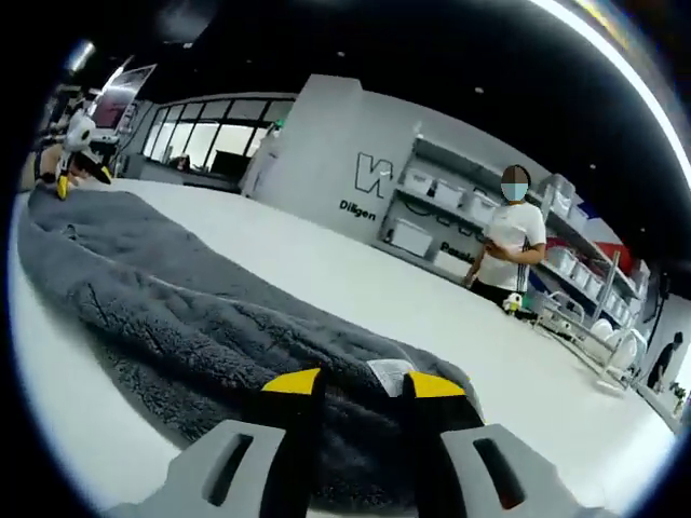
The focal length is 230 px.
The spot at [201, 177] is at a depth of 1.810 m.
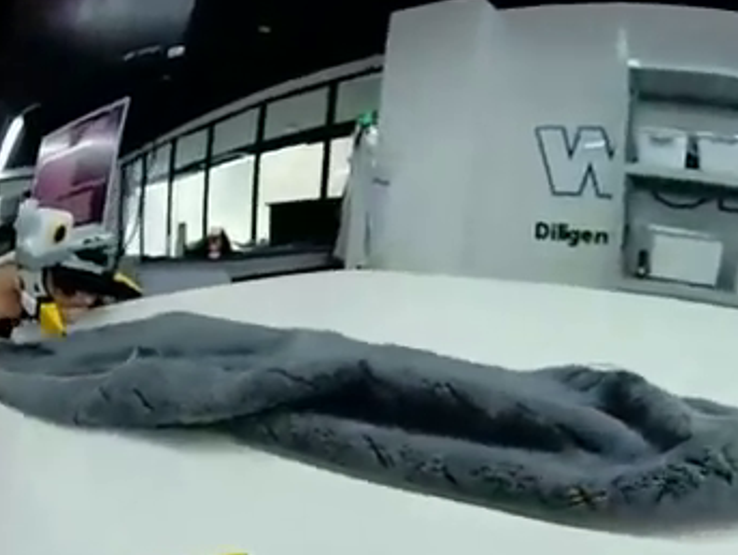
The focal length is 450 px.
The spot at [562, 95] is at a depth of 2.551 m.
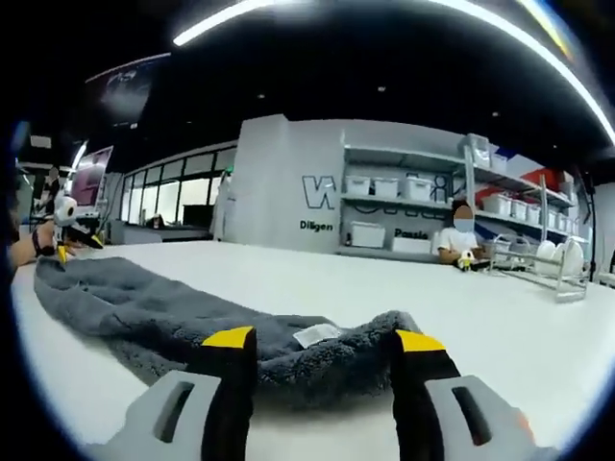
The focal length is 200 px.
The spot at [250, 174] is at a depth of 2.740 m.
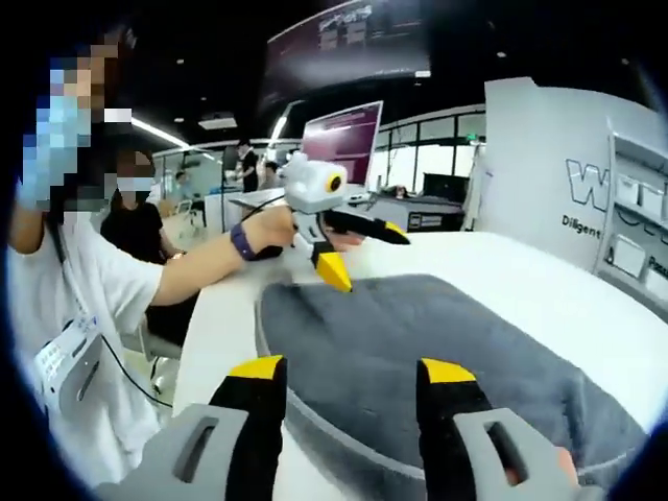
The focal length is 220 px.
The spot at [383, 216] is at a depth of 2.526 m.
